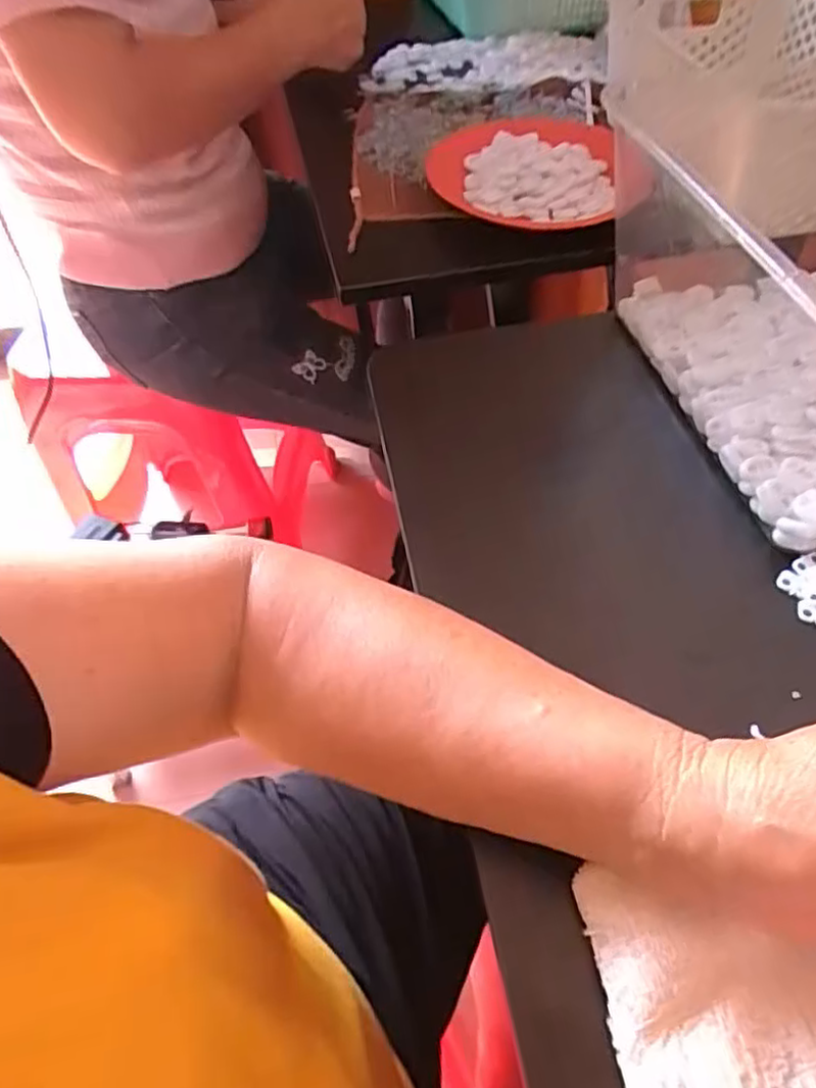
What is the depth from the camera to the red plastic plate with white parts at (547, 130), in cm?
62.1
